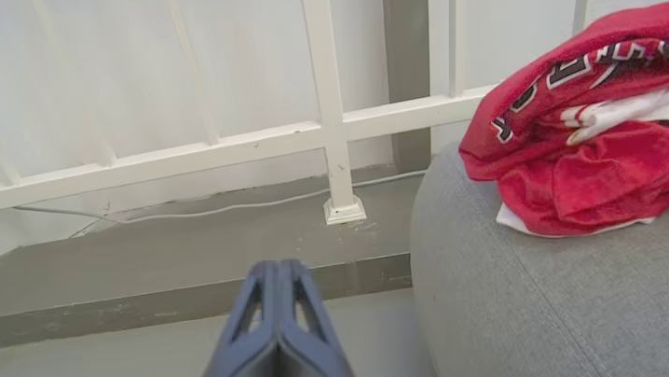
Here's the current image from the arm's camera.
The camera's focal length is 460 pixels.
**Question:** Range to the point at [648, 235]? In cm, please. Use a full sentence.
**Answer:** The point at [648, 235] has a depth from the camera of 31.1 cm.

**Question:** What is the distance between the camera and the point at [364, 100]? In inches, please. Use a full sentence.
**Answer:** In camera coordinates, the point at [364, 100] has a depth of 41.8 in.

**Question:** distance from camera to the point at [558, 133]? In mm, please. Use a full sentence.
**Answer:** From the lens, the point at [558, 133] is about 346 mm away.

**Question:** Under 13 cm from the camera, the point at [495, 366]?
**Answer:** No

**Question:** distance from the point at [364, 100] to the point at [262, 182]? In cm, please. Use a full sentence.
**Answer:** A straight line from the point at [364, 100] to the point at [262, 182] would be 29.6 cm long.

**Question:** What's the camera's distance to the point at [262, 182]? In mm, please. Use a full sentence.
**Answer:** Looking through the camera, the point at [262, 182] is about 1074 mm away.

